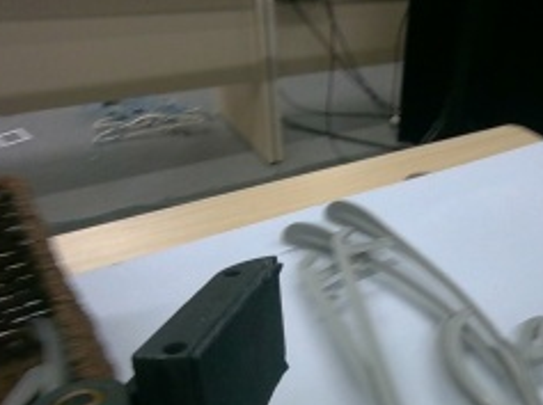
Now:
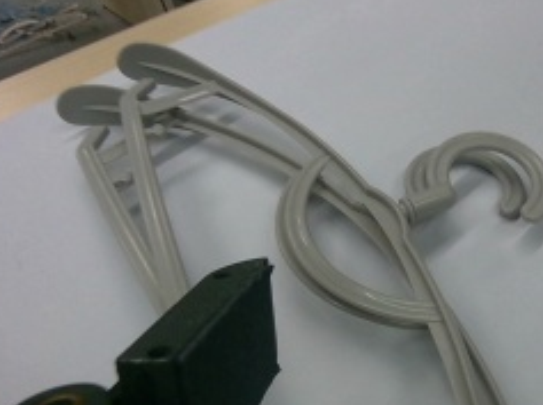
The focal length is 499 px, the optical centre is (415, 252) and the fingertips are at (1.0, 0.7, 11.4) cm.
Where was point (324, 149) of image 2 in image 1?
[468, 303]
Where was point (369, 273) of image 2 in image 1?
[494, 391]
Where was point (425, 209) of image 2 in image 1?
[538, 358]
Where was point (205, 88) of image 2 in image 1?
[384, 240]
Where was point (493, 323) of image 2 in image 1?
out of view
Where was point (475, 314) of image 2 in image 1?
out of view
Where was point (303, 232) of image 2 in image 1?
[458, 357]
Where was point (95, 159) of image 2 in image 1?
[312, 276]
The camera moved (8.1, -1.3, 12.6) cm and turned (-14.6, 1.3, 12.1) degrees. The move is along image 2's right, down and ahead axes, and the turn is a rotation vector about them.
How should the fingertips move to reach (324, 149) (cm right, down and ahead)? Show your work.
Same point in image 1: (468, 303)
Lens distortion: small
With the camera's turn undone = (468, 303) rotated by (14.6, -1.3, -12.1) degrees = (453, 165)
Disparity in x = 453 - 324 = 129 px
Pixels from centre = 453 - 415 = 38 px
Depth = (focal length * move right - pixels from centre * move ahead) / disparity = (499 * 8.1 - 38 * 12.6) / 129 = (4041.9 - 478.8) / 129 = 3563.1 / 129 = 27.6 cm
Right of the camera = (x - centre x) * depth / focal length = (324 - 415) * 27.6 / 499 = -5.0 cm
Down from the camera = (y - centre y) * depth / focal length = (149 - 252) * 27.6 / 499 = -5.7 cm
Offset = (right, down, depth) - fingertips = (-5.0, -5.7, 27.6) - (1.0, 0.7, 11.4) = (-6.0, -6.4, 16.2) cm
Is that point where the fingertips would close? no
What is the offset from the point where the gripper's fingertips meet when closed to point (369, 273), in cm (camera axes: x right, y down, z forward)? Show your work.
Same point in image 1: (494, 391)
Lens distortion: small
With the camera's turn undone = (494, 391) rotated by (14.6, -1.3, -12.1) degrees = (493, 244)
Disparity in x = 493 - 369 = 124 px
Pixels from centre = 493 - 415 = 78 px
Depth = (focal length * move right - pixels from centre * move ahead) / disparity = (499 * 8.1 - 78 * 12.6) / 124 = (4041.9 - 982.8) / 124 = 3059.1 / 124 = 24.7 cm
Right of the camera = (x - centre x) * depth / focal length = (369 - 415) * 24.7 / 499 = -2.3 cm
Down from the camera = (y - centre y) * depth / focal length = (273 - 252) * 24.7 / 499 = 1.0 cm
Offset = (right, down, depth) - fingertips = (-2.3, 1.0, 24.7) - (1.0, 0.7, 11.4) = (-3.3, 0.3, 13.3) cm
Is that point where the fingertips would close? no
